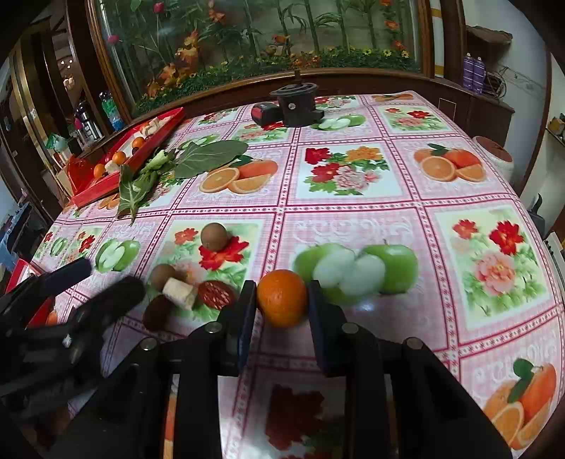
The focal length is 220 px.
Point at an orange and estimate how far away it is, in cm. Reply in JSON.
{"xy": [281, 290], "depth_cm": 10.6}
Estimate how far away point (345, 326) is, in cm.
7.8
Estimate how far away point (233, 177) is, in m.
0.235
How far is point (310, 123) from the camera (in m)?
0.301
